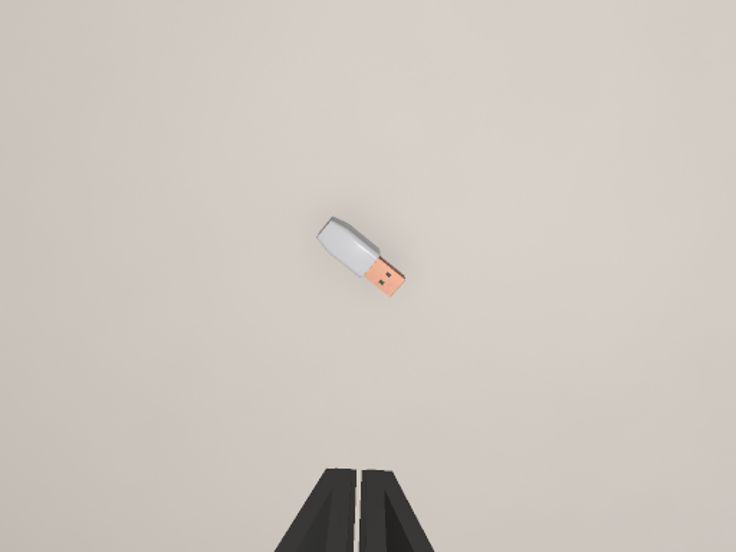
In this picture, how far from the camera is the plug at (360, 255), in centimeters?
The plug at (360, 255) sits 19.6 centimeters from the camera.
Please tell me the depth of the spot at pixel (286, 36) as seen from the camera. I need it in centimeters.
Along the camera's viewing axis, the spot at pixel (286, 36) is 18.6 centimeters out.
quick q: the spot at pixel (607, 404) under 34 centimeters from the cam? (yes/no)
yes
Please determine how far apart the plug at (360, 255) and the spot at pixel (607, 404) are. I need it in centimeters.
The distance from the plug at (360, 255) to the spot at pixel (607, 404) is 10.9 centimeters.
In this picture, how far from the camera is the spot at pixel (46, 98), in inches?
From the lens, the spot at pixel (46, 98) is about 7.6 inches away.
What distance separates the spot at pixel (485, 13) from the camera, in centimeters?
Looking through the camera, the spot at pixel (485, 13) is about 18.3 centimeters away.
